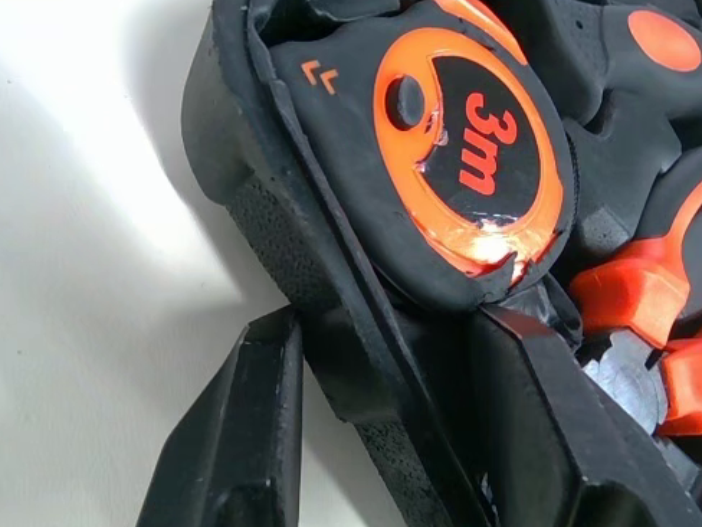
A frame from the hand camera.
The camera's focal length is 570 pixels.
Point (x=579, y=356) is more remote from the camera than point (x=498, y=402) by 2.8 centimetres.
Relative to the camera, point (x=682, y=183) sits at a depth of 14.0 centimetres.
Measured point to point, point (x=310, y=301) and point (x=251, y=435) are 2.9 centimetres apart.
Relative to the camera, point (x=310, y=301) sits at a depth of 8.8 centimetres.
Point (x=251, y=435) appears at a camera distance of 6.3 centimetres.
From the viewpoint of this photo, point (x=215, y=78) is 8.0 centimetres away.
